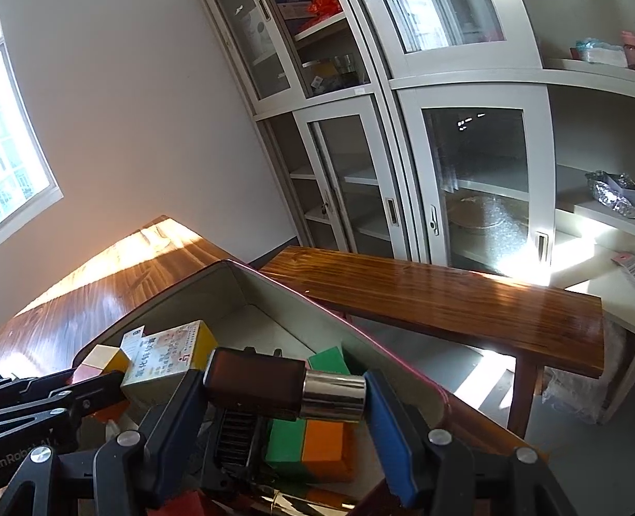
Along the viewing axis, the spot at pixel column 455, row 45 lies beyond the spot at pixel column 45, row 502 by 0.557 meters.
In this photo, of the spot at pixel column 138, row 252 and the spot at pixel column 342, row 304, the more distant one is the spot at pixel column 342, row 304.
Measured from the camera, the farther of the spot at pixel column 437, row 400 and the spot at pixel column 391, row 70 is the spot at pixel column 391, row 70.
Along the camera's viewing axis, the spot at pixel column 244, row 229 is 1.578 meters out.
